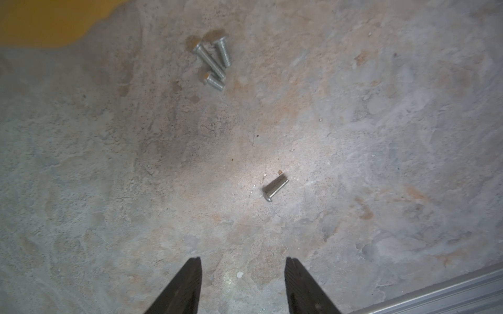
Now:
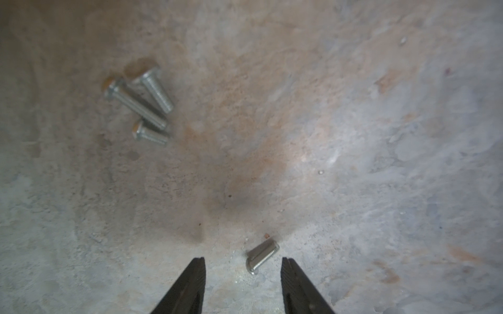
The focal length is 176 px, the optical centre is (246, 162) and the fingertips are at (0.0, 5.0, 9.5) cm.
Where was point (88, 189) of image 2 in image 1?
[155, 125]
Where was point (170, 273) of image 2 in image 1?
[201, 206]
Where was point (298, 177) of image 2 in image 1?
[305, 122]
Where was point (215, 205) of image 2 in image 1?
[246, 143]
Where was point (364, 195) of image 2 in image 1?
[348, 139]
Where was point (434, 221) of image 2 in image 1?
[394, 163]
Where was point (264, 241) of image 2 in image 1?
[278, 176]
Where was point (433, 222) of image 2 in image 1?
[393, 164]
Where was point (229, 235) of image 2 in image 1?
[252, 170]
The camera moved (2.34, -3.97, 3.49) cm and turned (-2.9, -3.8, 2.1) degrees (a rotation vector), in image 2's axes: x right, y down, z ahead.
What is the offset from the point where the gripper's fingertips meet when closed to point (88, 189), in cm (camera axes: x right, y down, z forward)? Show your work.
In image 1: (155, 125)
Lens distortion: small
Corrected for the turn = (155, 125) rotated by (2.9, 3.8, -2.1) degrees = (167, 120)
Disparity in x = 167 - 88 = 79 px
Pixels from centre = 167 - 246 = -79 px
Depth = (focal length × move right - pixels from centre × move ahead) / disparity = (176 × 2.34 - (-79) × 3.49) / 79 = (411.84 - (-275.71)) / 79 = 687.55 / 79 = 8.7 cm
Right of the camera = (x - centre x) × depth / focal length = (88 - 246) × 8.7 / 176 = -7.8 cm
Down from the camera = (y - centre y) × depth / focal length = (189 - 162) × 8.7 / 176 = 1.3 cm
From the fingertips = (right, down, depth) - fingertips = (-7.8, 1.3, 8.7) - (0.0, 5.0, 9.5) = (-7.8, -3.7, -0.8) cm
Would closing now pinch that exact spot? no
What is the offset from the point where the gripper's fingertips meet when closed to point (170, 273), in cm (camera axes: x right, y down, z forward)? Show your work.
In image 1: (201, 206)
Lens distortion: small
Corrected for the turn = (201, 206) rotated by (2.9, 3.8, -2.1) degrees = (215, 197)
Disparity in y = 197 - 273 = -76 px
Pixels from centre = 197 - 162 = 35 px
Depth = (focal length × move down - pixels from centre × move ahead) / disparity = (176 × (-3.97) - 35 × 3.49) / (-76) = (-698.72 - 122.15) / (-76) = -820.87 / (-76) = 10.8 cm
Right of the camera ≈ -4.7 cm
Down from the camera ≈ 6.4 cm
From the fingertips = (right, down, depth) - fingertips = (-4.7, 6.4, 10.8) - (0.0, 5.0, 9.5) = (-4.7, 1.4, 1.3) cm
Would closing now pinch that exact spot? maybe
